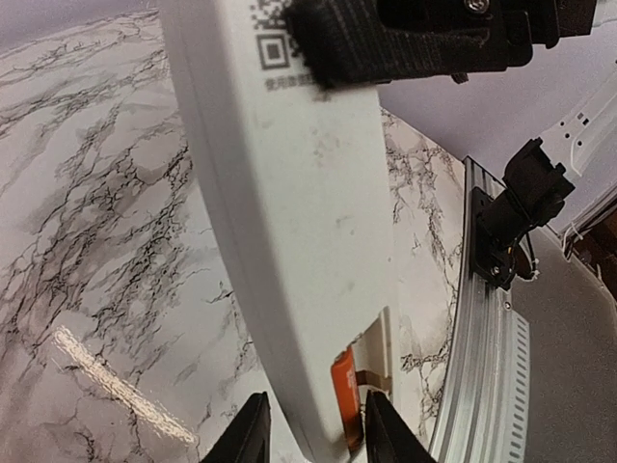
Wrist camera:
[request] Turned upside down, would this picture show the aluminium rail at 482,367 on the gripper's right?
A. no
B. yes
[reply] A
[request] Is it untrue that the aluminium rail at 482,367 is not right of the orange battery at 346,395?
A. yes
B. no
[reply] A
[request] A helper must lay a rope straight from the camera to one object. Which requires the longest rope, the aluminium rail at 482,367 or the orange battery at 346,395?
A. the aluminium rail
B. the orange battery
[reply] A
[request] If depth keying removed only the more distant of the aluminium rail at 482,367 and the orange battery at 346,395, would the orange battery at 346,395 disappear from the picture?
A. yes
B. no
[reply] B
